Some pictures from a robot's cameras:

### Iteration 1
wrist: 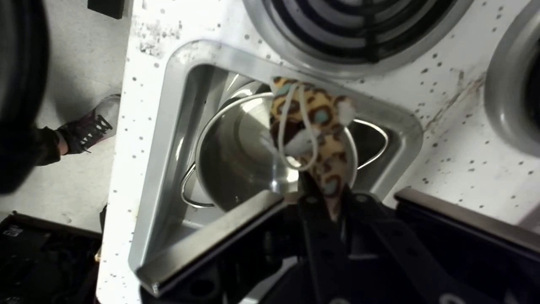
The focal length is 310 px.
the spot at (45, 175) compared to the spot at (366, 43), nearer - the spot at (366, 43)

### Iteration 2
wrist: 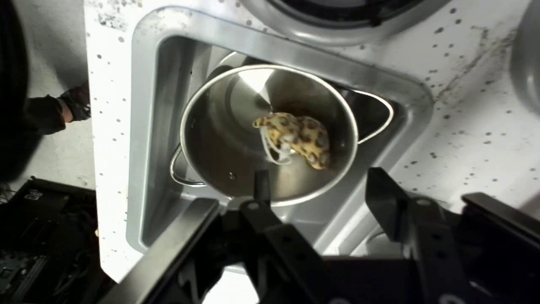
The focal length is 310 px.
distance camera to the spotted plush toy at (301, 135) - 23 cm
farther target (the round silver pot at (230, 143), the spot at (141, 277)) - the round silver pot at (230, 143)
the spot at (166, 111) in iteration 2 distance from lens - 20 cm
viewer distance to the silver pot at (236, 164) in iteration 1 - 27 cm
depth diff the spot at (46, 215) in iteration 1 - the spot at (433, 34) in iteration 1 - 82 cm
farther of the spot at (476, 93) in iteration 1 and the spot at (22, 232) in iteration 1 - the spot at (22, 232) in iteration 1
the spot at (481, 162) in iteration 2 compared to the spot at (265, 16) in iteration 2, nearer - the spot at (265, 16) in iteration 2
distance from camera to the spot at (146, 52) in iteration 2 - 17 cm
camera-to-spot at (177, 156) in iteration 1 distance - 23 cm
